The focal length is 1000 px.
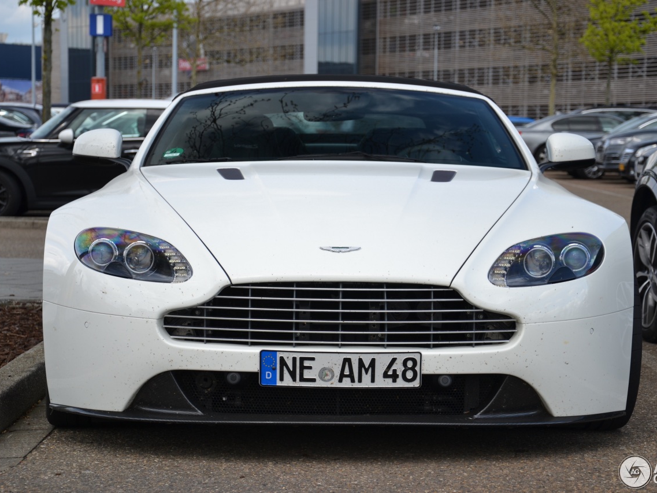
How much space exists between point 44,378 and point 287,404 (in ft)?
4.79

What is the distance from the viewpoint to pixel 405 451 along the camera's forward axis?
134 inches

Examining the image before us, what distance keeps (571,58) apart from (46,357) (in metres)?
58.6

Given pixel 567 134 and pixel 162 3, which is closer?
pixel 567 134

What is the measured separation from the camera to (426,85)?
16.7 feet

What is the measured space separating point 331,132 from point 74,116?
795 cm

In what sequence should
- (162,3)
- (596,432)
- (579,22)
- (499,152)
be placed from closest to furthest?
1. (596,432)
2. (499,152)
3. (162,3)
4. (579,22)

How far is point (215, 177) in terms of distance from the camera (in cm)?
397

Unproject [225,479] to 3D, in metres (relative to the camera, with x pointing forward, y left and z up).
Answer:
(3.09, 0.32, -0.72)

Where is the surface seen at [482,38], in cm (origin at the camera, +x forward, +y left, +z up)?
(6520, -1008, 1359)

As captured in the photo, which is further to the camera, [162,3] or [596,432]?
[162,3]

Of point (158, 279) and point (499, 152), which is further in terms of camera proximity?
point (499, 152)

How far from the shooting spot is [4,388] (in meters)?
3.77

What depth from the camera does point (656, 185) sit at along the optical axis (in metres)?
5.44

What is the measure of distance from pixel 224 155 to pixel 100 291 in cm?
138

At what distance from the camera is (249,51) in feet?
233

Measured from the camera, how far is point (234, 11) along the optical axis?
230ft

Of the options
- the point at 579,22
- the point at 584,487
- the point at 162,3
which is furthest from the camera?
the point at 579,22

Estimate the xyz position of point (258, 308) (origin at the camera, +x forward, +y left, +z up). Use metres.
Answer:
(3.14, 0.22, -0.20)

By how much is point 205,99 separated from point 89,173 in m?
7.34

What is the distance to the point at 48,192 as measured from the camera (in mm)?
12120

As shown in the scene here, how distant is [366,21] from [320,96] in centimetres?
6908

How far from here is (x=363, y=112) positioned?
4.75 m
